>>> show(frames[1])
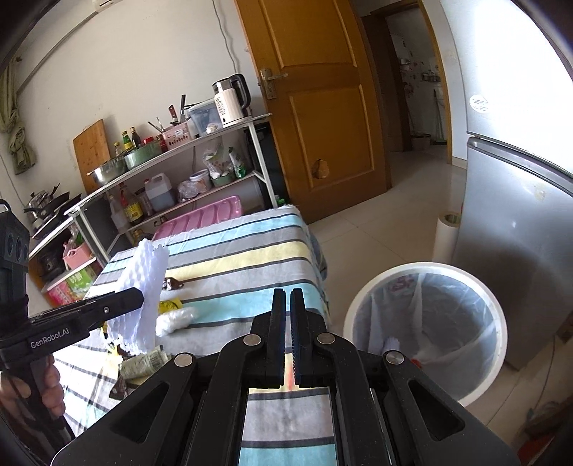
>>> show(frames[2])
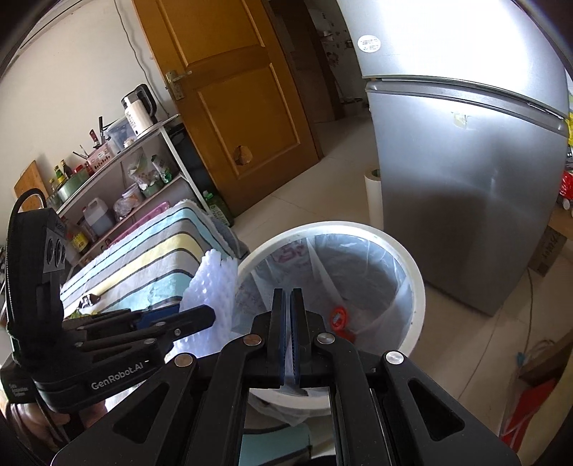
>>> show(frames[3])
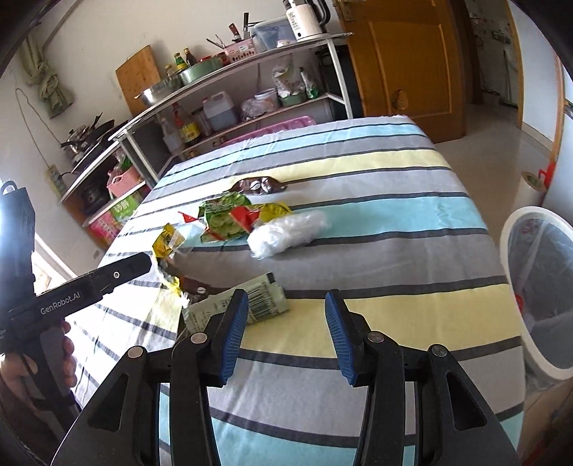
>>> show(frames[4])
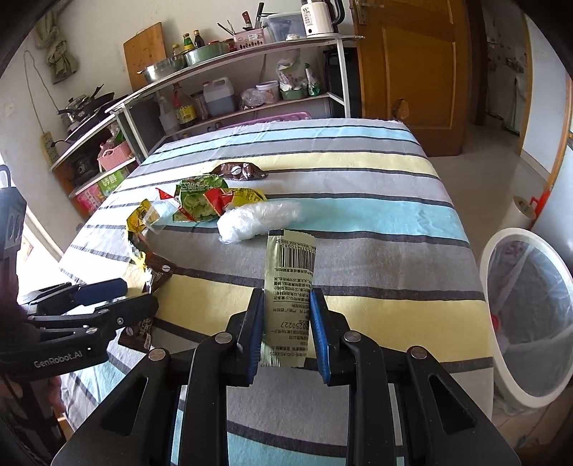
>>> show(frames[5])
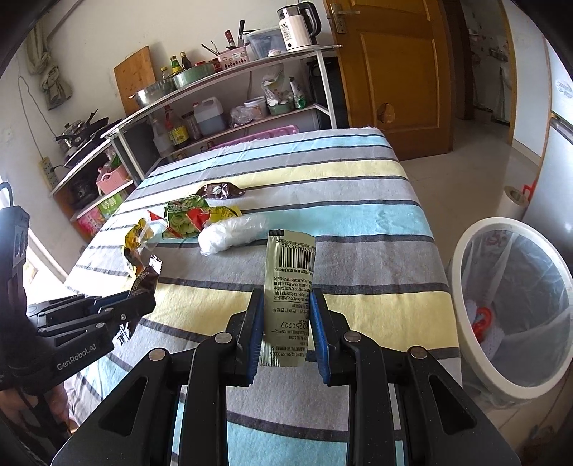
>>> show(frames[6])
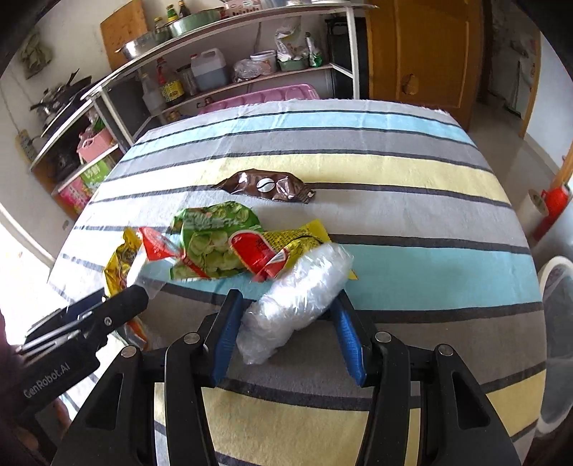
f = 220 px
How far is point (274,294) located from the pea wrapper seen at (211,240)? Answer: About 4.9 cm.
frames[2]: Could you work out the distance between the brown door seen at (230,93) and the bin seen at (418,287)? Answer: About 128.9 cm.
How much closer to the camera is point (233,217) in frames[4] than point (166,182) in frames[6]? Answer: 4.9 cm.
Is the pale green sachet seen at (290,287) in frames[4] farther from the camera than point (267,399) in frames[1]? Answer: No.
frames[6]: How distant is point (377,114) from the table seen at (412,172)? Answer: About 12.4 cm.
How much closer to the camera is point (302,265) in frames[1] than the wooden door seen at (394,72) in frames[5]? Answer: 47.8 cm.
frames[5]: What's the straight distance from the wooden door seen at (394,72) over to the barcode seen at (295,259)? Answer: About 127.6 cm.
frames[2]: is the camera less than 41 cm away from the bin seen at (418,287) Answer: Yes.
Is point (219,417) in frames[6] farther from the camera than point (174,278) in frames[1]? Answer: No.
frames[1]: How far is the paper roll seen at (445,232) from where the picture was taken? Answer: About 70.1 cm.
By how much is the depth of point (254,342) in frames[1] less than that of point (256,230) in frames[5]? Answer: 13.2 cm.
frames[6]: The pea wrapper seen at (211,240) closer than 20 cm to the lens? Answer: Yes.
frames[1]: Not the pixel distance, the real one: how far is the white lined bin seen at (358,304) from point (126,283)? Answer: About 28.4 cm.
